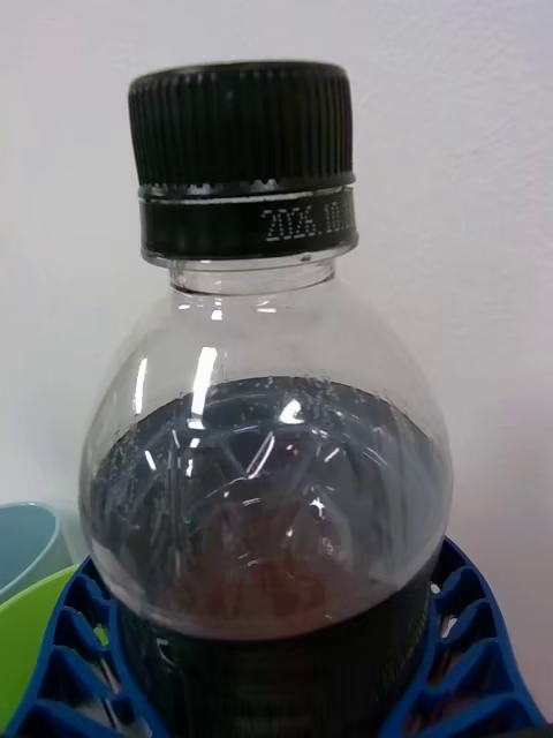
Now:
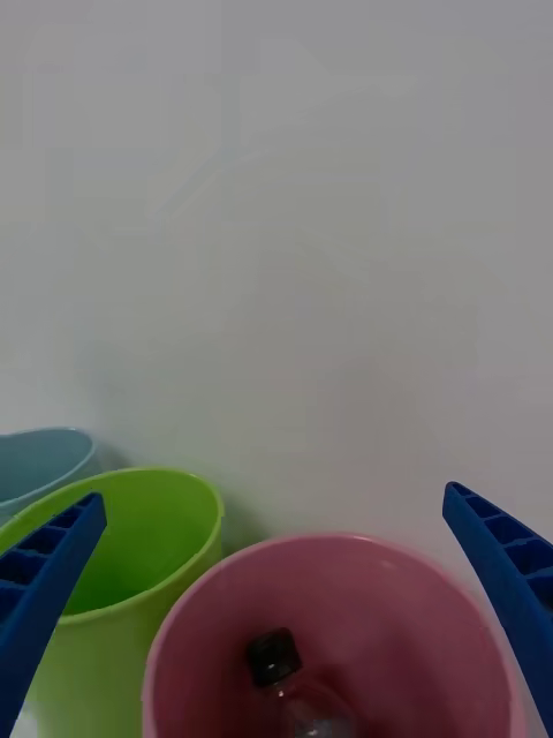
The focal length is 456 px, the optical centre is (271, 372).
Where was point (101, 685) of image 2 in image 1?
out of view
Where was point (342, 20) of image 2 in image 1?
out of view
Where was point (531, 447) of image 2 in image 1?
out of view
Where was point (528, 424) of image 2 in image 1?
out of view
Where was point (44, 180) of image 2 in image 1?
out of view
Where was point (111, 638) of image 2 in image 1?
out of view
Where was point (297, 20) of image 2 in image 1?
out of view
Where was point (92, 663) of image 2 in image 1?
out of view
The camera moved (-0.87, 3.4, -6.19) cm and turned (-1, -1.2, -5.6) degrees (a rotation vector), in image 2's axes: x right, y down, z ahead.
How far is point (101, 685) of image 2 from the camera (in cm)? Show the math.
Same point in image 1: out of view, so can't triangulate
Depth by eye ≈ 26.6 cm
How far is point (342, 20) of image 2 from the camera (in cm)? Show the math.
Same point in image 1: out of view, so can't triangulate
Depth by eye ≈ 22.7 cm
